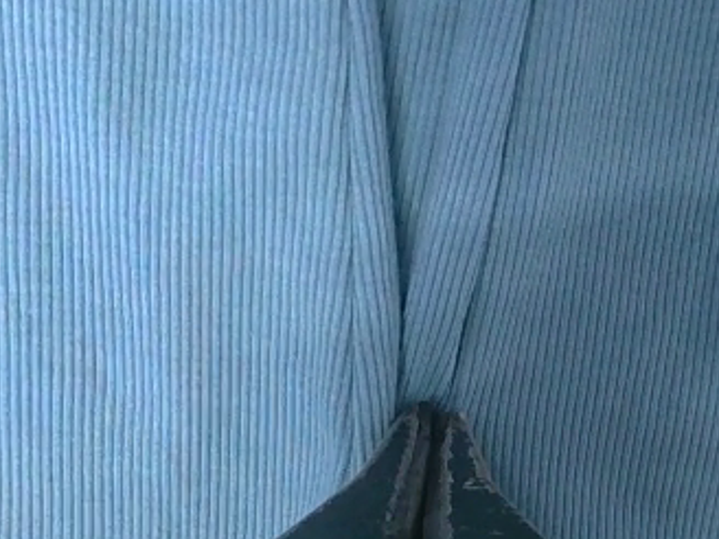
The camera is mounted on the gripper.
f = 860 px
Along the camera's viewing axis, pixel x=115, y=73 is 0.14 m out.
In this image, the depth of pixel x=546, y=507 is roughly 0.15 m.
From the viewpoint of this photo, pixel x=222, y=382 is 0.15 m away.
The camera depth at pixel x=432, y=66 is 0.14 m.
